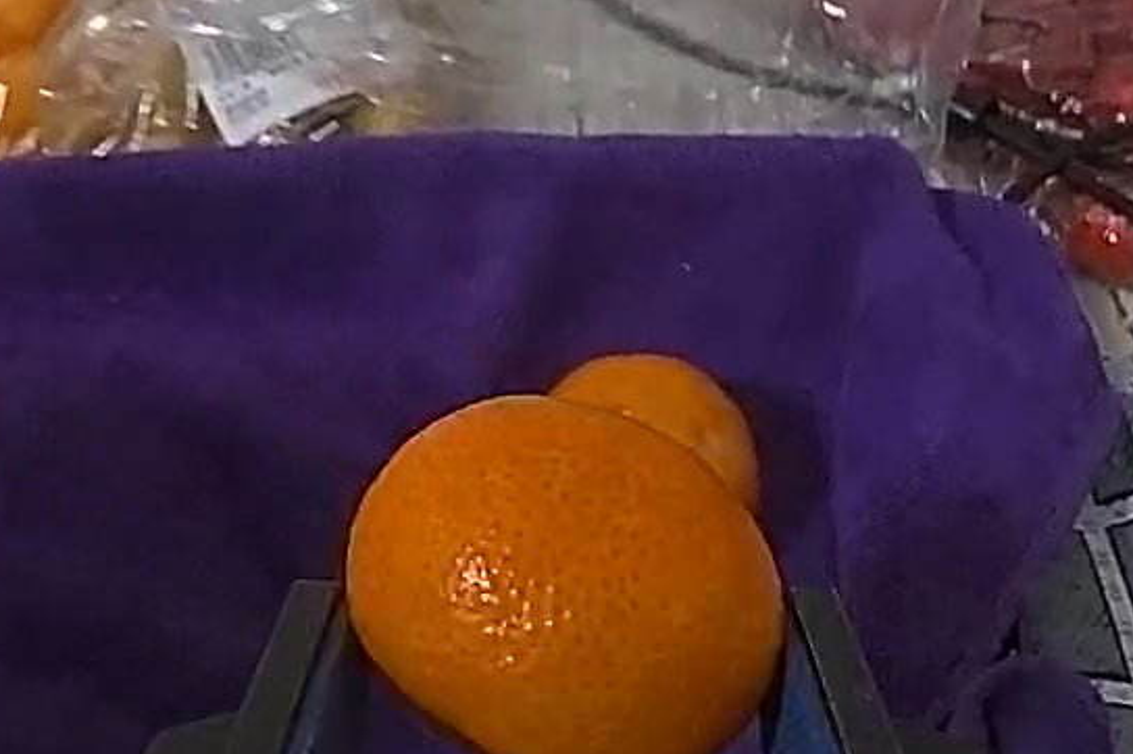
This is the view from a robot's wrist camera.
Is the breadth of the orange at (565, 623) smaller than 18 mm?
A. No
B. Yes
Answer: A
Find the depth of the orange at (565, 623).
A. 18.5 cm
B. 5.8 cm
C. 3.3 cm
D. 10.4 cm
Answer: D
